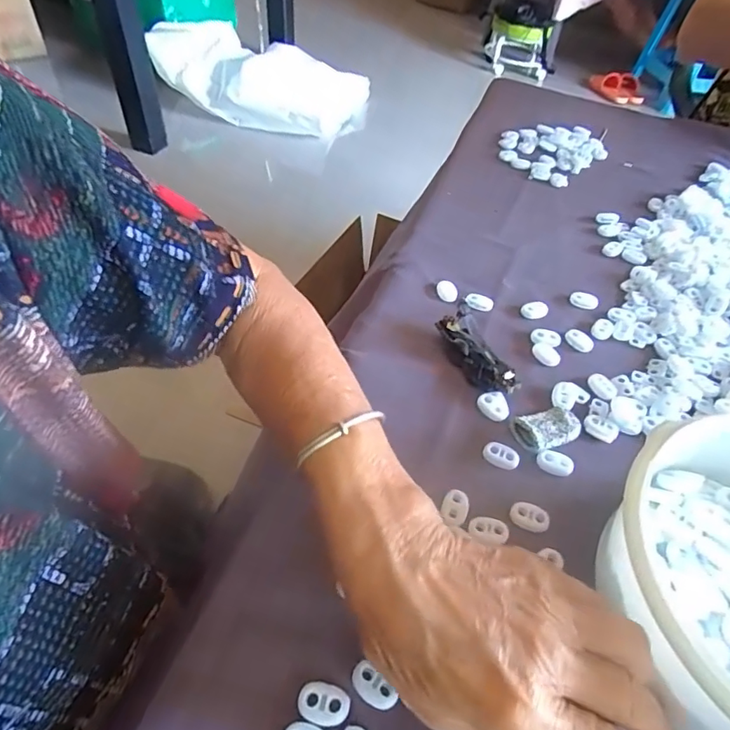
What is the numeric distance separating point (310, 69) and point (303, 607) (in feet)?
6.02

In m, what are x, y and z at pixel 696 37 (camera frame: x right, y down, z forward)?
(0.383, -0.377, 0.571)

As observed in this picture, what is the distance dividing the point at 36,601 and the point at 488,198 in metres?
0.49

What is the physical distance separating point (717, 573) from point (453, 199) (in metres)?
0.41

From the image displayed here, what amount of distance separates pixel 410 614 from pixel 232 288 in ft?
0.59

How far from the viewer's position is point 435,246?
453 mm

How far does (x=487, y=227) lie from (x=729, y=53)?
38.5cm

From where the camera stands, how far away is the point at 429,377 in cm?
35.9

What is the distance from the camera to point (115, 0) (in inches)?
51.60

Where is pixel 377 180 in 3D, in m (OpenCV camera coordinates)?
(0.053, -0.710, 1.972)

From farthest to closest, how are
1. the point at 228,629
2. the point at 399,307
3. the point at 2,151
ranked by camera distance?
the point at 399,307
the point at 228,629
the point at 2,151

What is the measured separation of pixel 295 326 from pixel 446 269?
19.7 cm

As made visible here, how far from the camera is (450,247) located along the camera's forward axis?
0.46 metres

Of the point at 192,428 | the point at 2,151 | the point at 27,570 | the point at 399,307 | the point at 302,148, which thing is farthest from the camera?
the point at 302,148

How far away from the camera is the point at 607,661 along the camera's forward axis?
19.4cm

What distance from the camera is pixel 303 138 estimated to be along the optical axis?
5.334 ft

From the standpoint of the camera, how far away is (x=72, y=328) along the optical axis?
0.23 metres

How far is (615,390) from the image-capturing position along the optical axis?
13.88 inches

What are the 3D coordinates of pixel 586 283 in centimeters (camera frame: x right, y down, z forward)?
(19.7, -7.2, 43.8)

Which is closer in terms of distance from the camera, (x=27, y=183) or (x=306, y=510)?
(x=27, y=183)

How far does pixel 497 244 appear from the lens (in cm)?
46.9

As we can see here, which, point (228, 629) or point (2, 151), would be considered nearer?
point (2, 151)

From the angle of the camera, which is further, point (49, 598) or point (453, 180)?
point (453, 180)
